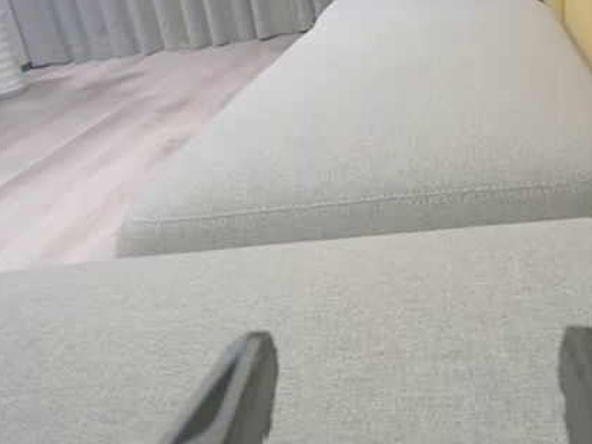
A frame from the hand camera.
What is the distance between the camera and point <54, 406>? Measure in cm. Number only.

37.0

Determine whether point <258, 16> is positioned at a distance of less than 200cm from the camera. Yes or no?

No

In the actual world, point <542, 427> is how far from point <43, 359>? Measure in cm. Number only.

28.5

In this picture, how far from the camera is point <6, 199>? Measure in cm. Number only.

210.1

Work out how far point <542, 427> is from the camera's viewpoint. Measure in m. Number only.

0.270

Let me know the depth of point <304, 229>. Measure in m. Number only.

0.693

